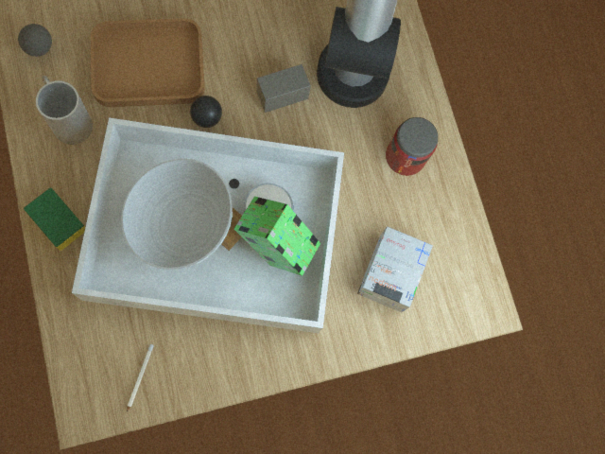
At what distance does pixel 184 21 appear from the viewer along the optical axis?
4.441 feet

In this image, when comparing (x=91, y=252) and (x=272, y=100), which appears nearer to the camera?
(x=91, y=252)

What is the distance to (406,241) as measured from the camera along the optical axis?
48.58 inches

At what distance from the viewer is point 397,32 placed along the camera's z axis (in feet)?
3.973

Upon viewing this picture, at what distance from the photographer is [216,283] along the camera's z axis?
49.48 inches

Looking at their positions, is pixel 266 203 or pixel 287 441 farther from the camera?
pixel 287 441

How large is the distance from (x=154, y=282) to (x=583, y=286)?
1.413 meters

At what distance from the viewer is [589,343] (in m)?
2.123

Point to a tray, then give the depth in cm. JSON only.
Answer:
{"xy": [146, 62], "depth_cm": 134.8}

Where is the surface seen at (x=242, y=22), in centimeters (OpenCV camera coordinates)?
(-11.3, -38.4, 138.7)

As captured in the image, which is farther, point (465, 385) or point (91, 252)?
point (465, 385)

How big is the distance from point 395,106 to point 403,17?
0.185m

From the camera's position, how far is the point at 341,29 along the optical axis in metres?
1.205

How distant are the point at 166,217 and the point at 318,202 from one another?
0.869 ft

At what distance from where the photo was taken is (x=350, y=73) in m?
1.289

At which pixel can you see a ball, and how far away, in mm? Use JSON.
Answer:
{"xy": [35, 40], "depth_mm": 1290}

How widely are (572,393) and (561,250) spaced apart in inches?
16.34

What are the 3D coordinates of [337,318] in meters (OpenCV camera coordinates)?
(0.060, 0.155, 1.260)

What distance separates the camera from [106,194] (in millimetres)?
1262
